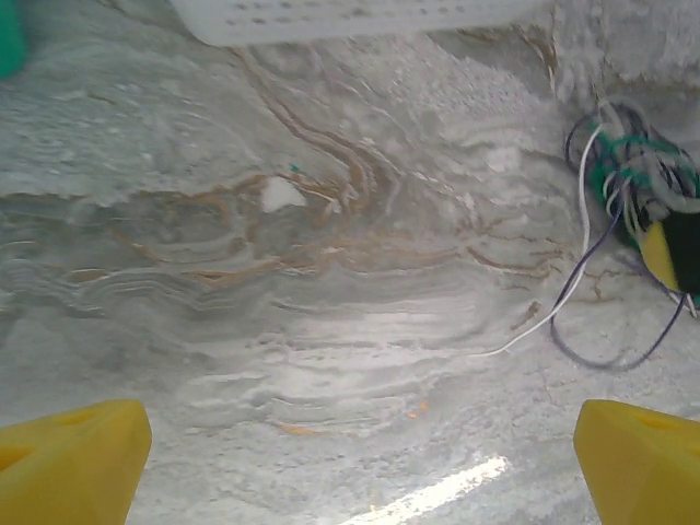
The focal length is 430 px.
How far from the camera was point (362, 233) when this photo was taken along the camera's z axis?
222 mm

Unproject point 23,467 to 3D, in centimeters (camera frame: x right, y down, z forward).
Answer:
(-5.0, 3.1, 6.4)

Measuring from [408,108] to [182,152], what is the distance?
4.86 inches

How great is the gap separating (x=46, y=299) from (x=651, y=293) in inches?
12.82

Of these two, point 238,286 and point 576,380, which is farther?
point 576,380

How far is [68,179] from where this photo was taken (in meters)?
0.190

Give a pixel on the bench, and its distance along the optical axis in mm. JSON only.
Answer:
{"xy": [328, 328], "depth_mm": 209}

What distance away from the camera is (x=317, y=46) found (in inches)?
9.18

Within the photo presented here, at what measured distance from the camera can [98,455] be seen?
7.8cm

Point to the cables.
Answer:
(629, 175)

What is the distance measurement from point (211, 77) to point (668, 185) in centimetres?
27.1

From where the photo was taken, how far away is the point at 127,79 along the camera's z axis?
8.05 inches

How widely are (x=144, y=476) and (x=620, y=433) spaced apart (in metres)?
0.180

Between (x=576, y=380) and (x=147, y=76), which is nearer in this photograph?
(x=147, y=76)

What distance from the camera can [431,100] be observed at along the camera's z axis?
0.246 m

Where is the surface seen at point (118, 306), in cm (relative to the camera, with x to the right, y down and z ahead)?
(-10.4, 1.9, 18.7)

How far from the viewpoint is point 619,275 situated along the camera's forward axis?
0.259 metres

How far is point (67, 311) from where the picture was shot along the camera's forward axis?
0.182 m

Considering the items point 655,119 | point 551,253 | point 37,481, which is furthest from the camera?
point 655,119
